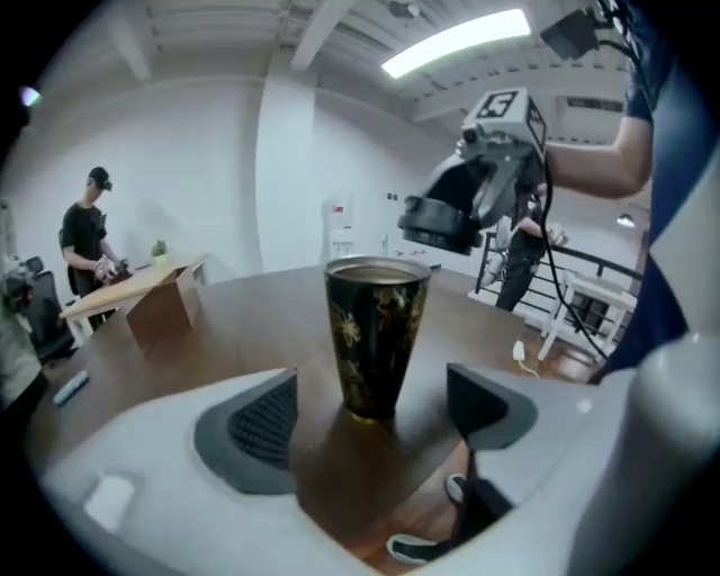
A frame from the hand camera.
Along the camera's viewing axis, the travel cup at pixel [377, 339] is 0.121 meters out.
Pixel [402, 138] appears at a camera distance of 1.972 meters.
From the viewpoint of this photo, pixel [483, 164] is 0.139 meters away.
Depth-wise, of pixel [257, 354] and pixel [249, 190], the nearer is pixel [257, 354].
